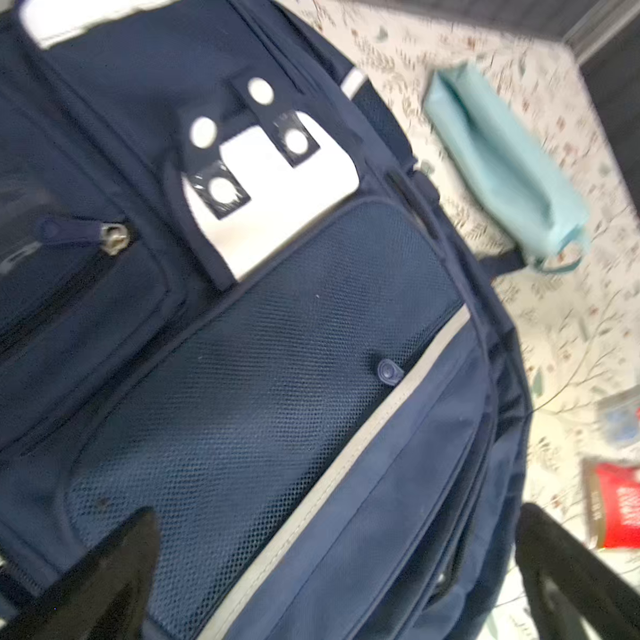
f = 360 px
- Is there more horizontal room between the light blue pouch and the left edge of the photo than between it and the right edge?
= yes
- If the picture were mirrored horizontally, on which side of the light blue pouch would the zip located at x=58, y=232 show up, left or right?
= right
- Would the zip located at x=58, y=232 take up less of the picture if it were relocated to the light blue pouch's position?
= yes
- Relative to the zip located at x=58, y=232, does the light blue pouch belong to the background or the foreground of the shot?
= the background
